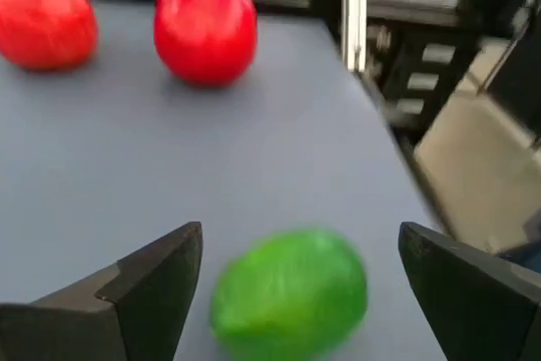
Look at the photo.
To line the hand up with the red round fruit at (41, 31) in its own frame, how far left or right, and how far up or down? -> 17.5 cm left; 8.0 cm up
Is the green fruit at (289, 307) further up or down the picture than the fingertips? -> down
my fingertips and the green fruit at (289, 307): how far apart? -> 2.6 cm
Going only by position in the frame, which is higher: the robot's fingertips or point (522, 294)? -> the robot's fingertips
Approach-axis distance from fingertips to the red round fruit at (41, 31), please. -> 15.9 cm
